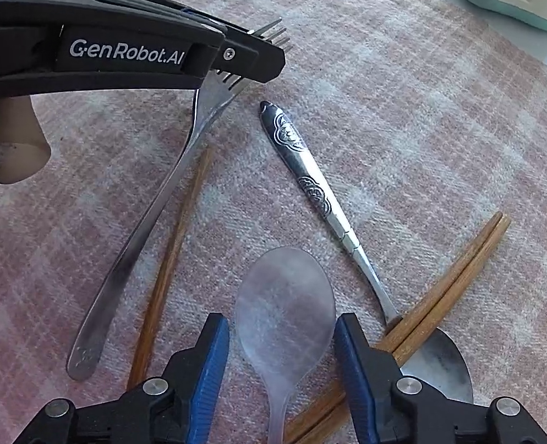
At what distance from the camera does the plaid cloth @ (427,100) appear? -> ~15.5 centimeters.
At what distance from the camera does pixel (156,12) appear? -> ~7.0 centimeters.
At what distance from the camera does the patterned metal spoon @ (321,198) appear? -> ~13.8 centimeters.
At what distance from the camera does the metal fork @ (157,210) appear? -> ~14.1 centimeters.
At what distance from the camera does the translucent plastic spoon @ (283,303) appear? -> ~12.7 centimeters.
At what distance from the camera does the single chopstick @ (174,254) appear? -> ~13.1 centimeters.
